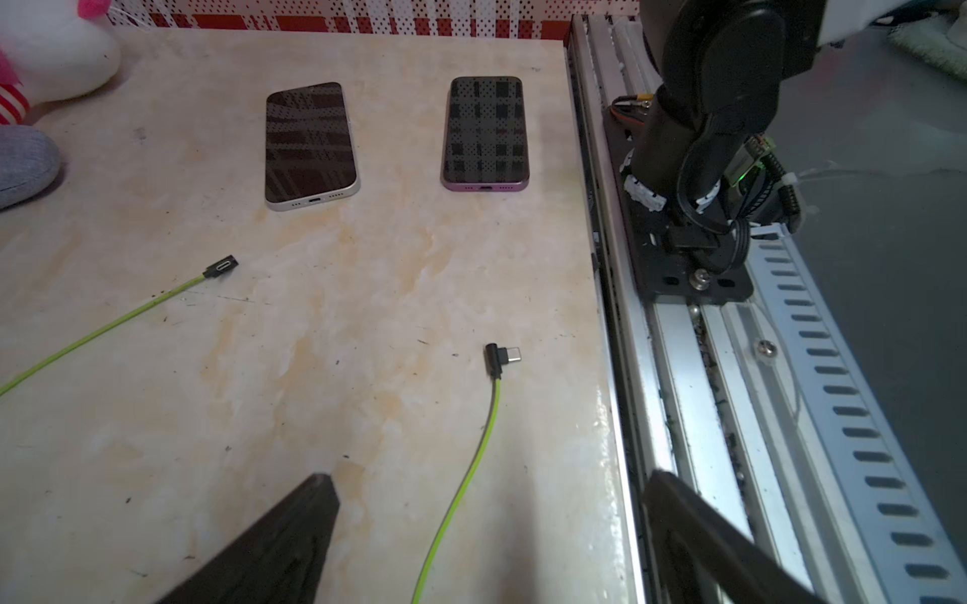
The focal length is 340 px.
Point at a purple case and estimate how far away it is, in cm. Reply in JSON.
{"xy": [485, 145], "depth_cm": 29.5}
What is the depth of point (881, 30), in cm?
41.8
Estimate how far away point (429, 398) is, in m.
0.19
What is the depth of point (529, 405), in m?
0.19
